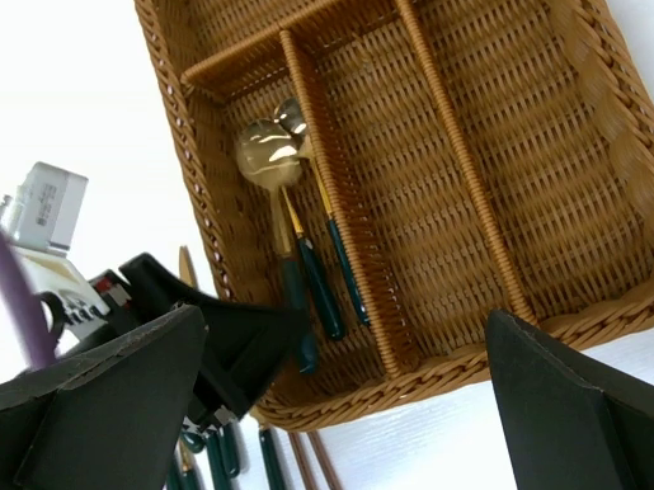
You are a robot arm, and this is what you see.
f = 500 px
(1) Measure how far pixel [147, 437] and the brown chopsticks at [332, 480] are from each other. (Unit: cm) Reply in plain English.
Solution: Pixel [147, 437] and the brown chopsticks at [332, 480] are 29.8 centimeters apart.
(2) Measure how far pixel [333, 292] and pixel [191, 221] are from each other. (Unit: cm) Reply in plain English.
Solution: Pixel [333, 292] and pixel [191, 221] are 14.9 centimeters apart.
(3) Measure how far pixel [89, 139] and pixel [132, 304] are from each other. (Unit: cm) Reply in plain English.
Solution: Pixel [89, 139] and pixel [132, 304] are 30.2 centimeters apart.
(4) Measure how far pixel [448, 451] and pixel [288, 118] are from each other. (Unit: cm) Reply in plain English.
Solution: Pixel [448, 451] and pixel [288, 118] are 27.0 centimeters apart.
(5) From the camera, how far is the brown chopsticks at [332, 480] (cm)? Reply in plain English.
Solution: Along the camera's viewing axis, the brown chopsticks at [332, 480] is 37.6 centimeters out.
